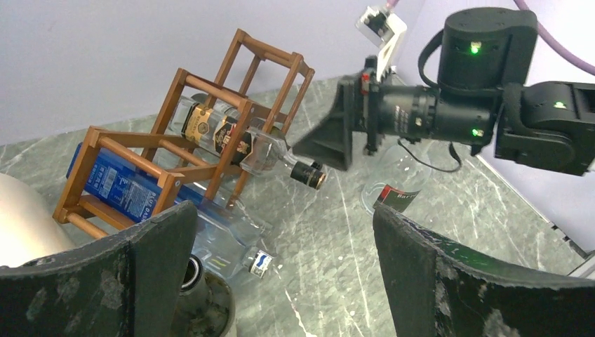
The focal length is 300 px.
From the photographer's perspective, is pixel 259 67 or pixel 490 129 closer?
pixel 490 129

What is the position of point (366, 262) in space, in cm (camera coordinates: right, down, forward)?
(12.8, 16.9, 55.4)

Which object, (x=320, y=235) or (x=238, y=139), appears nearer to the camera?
(x=238, y=139)

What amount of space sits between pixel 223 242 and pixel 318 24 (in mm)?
600

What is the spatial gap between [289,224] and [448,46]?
16.13 inches

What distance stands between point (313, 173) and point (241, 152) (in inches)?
4.48

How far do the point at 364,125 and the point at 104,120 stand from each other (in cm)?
60.7

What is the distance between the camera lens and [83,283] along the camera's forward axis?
66 millimetres

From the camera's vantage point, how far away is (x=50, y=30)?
507 mm

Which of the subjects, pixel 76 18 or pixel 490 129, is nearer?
pixel 490 129

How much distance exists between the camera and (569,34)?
1.946ft

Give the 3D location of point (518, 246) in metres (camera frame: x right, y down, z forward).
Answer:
(0.462, 0.157, 0.624)

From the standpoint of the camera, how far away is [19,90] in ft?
1.808

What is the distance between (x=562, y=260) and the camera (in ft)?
2.032

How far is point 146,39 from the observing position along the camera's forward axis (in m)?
0.587

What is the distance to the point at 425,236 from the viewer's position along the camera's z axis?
0.100 meters

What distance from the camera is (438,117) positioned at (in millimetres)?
300

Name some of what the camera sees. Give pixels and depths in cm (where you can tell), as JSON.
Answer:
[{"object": "dark label", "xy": [228, 133], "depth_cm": 46.7}, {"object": "clear plastic bottle", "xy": [224, 239]}, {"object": "blue bottle", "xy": [116, 186], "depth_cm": 39.6}]
